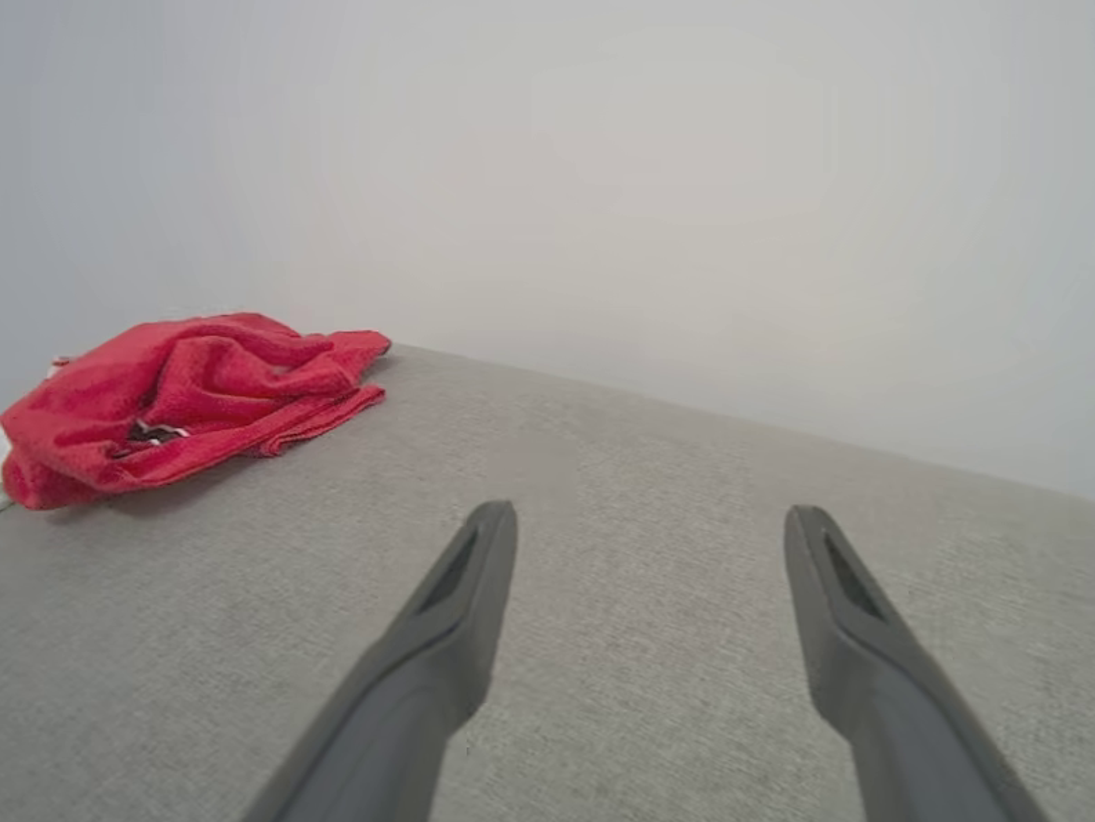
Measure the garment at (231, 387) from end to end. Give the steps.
True size: about 21.6 cm
Endpoints: (9, 435), (379, 356)
Size in pixels = sqrt((379 - 9)^2 + (435 - 356)^2) = 378 px
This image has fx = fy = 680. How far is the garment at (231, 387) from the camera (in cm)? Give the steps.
Depth = focal length * true size / size in pixels = 680 * 21.6 / 378 = 38.9 cm
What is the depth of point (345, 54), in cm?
64.0
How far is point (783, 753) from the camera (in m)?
0.213
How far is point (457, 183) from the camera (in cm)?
65.4
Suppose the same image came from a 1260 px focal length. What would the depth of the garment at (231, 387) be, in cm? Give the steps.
Depth = focal length * true size / size in pixels = 1260 * 21.6 / 378 = 72.0 cm
